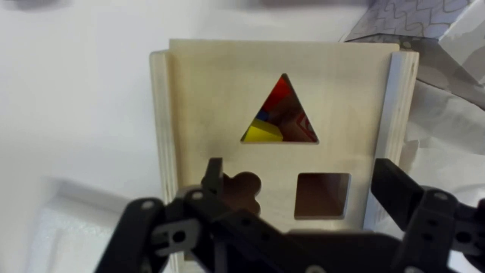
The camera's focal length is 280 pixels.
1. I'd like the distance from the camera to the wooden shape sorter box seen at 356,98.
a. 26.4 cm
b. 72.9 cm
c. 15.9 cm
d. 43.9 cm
c
